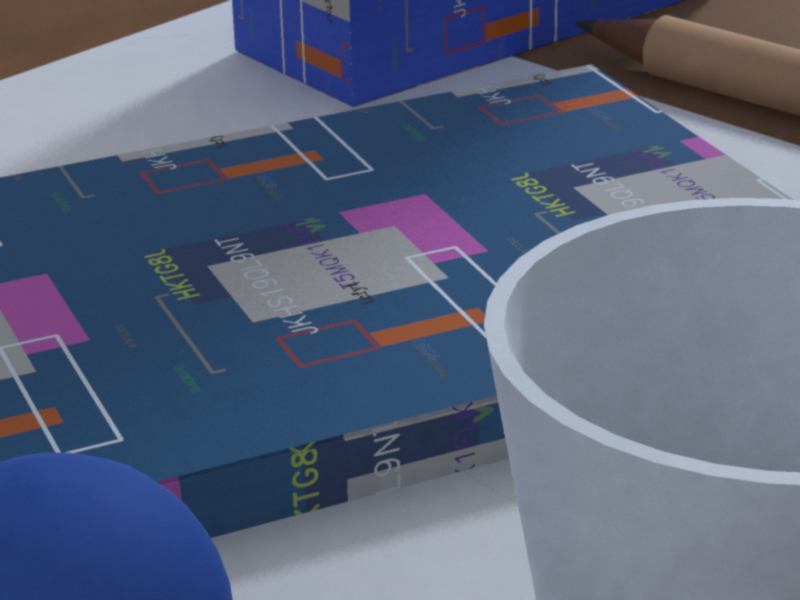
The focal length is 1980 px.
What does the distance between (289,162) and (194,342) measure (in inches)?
3.72

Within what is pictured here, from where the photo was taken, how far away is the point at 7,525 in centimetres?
29.6

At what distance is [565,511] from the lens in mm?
283

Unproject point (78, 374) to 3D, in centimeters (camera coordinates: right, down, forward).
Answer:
(-6.7, 1.6, 41.4)

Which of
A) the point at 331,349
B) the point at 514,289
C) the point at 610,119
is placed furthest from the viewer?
the point at 610,119

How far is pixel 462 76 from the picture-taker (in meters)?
0.598

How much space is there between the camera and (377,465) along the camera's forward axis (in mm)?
397

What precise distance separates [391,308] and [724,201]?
119 mm

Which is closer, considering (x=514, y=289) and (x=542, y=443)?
(x=542, y=443)

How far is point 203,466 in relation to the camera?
382 mm

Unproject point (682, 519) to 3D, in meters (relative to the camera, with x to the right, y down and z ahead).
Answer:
(0.038, 0.030, 0.267)

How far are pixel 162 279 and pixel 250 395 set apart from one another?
57 millimetres

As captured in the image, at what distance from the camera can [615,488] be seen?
0.890 ft

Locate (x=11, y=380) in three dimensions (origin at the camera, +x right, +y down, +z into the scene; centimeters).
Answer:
(-8.1, 1.7, 41.2)

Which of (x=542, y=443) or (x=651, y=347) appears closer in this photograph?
(x=542, y=443)

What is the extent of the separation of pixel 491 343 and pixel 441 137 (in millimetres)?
232

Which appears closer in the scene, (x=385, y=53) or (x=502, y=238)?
(x=502, y=238)

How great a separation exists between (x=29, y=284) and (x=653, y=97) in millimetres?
214

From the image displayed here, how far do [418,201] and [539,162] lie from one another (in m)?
0.038

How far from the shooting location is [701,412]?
0.344m

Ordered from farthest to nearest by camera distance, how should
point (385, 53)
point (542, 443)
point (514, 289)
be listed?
point (385, 53)
point (514, 289)
point (542, 443)

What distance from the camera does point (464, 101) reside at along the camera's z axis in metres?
0.541

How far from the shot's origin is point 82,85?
1.961 ft
